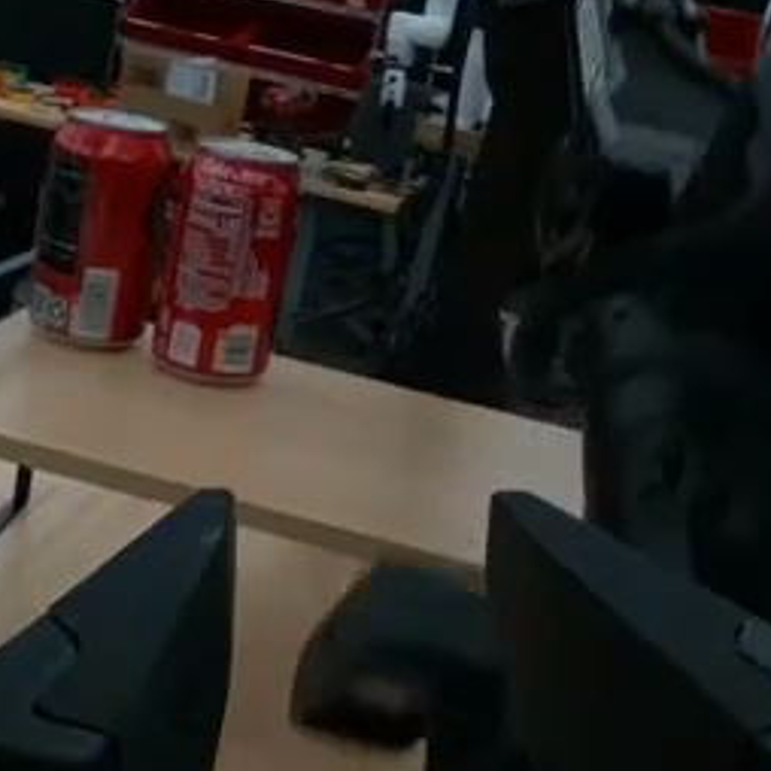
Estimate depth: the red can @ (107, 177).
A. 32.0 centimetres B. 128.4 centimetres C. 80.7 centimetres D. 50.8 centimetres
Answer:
D.
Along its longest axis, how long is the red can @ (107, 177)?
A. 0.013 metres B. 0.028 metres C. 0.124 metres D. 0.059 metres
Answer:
C.
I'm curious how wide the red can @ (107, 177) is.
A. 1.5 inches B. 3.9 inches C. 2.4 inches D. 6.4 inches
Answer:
C.
